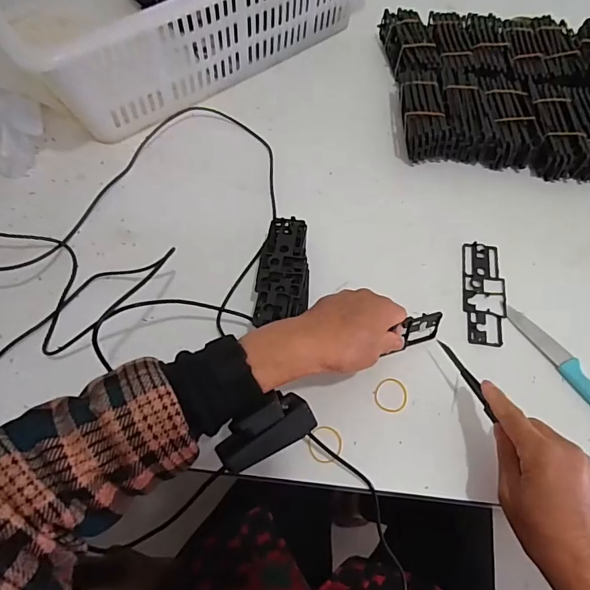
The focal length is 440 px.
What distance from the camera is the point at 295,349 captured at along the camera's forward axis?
0.316 meters

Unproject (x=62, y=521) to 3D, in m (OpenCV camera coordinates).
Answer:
(-0.129, 0.130, 0.265)

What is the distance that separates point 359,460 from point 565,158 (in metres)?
0.423

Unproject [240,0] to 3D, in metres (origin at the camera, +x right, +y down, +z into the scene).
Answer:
(-0.057, -0.339, 0.539)

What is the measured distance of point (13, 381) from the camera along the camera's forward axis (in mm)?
439

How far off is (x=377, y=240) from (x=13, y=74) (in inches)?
17.44

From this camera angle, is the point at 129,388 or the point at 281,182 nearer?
the point at 129,388

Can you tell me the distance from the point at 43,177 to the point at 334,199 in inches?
13.41

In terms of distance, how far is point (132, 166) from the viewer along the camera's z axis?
564mm

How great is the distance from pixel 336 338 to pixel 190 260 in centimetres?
22.8

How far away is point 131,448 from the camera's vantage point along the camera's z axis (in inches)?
10.99

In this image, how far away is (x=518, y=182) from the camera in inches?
20.74

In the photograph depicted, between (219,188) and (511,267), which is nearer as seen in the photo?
(511,267)

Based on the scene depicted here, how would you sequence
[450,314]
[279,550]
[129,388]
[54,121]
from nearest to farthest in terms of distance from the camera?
[129,388]
[450,314]
[279,550]
[54,121]

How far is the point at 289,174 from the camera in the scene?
0.546 metres

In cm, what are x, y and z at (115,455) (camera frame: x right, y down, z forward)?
(-10.6, 9.9, 28.1)

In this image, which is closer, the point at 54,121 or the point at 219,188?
the point at 219,188

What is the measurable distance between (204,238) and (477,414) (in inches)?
13.35

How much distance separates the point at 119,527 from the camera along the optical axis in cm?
99.2

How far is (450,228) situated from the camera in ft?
1.620

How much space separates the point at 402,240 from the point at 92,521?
1.246 ft

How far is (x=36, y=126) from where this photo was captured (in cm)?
57.0

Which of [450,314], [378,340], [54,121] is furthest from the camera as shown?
[54,121]
